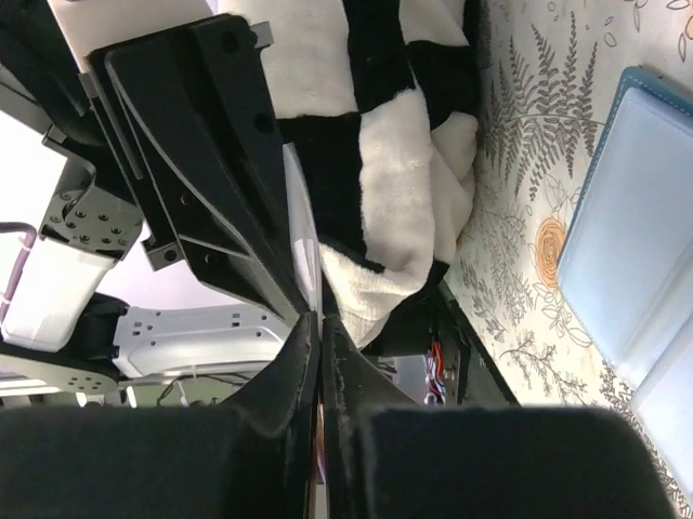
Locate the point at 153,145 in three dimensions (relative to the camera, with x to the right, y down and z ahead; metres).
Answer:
(-0.073, -0.043, 0.172)

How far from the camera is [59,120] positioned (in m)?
0.240

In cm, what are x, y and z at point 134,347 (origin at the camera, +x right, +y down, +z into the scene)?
(-21.2, 8.8, 45.5)

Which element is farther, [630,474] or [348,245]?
[348,245]

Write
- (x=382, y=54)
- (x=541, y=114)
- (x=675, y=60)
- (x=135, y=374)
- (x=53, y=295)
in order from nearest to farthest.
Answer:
(x=675, y=60), (x=541, y=114), (x=382, y=54), (x=53, y=295), (x=135, y=374)

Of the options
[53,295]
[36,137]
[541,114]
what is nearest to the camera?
[541,114]

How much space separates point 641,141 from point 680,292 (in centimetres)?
5.5

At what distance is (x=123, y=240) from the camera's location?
12.20 inches

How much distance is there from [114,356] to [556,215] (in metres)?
0.413

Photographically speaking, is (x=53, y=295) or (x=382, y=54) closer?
(x=382, y=54)

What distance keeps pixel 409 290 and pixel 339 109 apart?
4.96 inches

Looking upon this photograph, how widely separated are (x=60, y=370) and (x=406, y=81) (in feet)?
1.320

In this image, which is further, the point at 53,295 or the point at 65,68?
the point at 53,295

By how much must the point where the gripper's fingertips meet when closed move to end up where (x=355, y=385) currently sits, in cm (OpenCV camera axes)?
(0.9, 0.3, -6.3)

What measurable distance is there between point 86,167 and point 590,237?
0.269m

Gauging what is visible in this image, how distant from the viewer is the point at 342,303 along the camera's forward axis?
296 mm

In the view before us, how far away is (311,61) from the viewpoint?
0.303 metres

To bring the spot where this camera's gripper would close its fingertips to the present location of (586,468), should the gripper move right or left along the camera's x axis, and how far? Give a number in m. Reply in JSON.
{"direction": "right", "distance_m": 0.023}

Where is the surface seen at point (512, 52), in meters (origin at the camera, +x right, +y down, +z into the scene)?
(0.103, -0.129, 0.295)

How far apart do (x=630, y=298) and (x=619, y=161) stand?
0.052 metres

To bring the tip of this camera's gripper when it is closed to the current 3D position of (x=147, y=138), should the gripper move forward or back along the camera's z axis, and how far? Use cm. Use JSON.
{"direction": "forward", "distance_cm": 2.1}

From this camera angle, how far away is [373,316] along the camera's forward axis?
294 millimetres

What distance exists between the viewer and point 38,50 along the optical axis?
210 millimetres

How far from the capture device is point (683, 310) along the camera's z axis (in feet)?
0.509

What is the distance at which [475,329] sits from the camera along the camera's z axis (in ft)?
1.308

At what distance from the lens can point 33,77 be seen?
0.217 meters

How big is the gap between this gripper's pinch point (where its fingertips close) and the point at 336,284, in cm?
14.5
